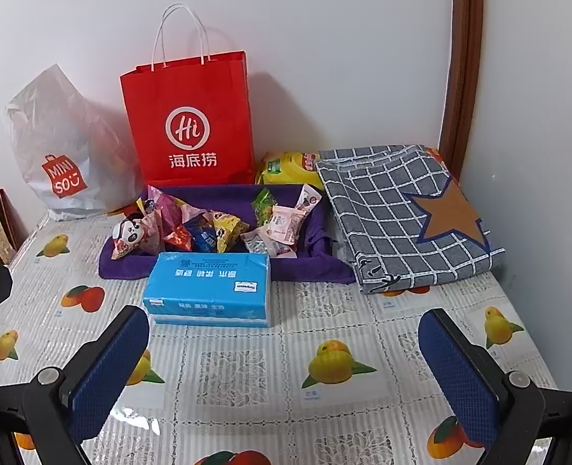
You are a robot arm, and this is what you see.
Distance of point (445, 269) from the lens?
about 433 mm

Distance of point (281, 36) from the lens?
about 550 mm

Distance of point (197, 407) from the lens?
about 300 mm

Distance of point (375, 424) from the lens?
about 284 mm

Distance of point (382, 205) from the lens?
about 553 mm

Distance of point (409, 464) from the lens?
about 242 mm

